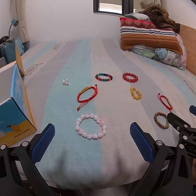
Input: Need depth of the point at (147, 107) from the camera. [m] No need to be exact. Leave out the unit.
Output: 0.26
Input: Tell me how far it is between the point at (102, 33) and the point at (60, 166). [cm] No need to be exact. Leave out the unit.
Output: 135
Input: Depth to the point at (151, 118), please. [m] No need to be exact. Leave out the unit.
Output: 0.23
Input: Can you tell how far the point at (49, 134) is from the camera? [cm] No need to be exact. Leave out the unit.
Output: 9
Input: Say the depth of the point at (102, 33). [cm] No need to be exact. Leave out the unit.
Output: 103
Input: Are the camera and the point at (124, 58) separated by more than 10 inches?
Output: Yep.
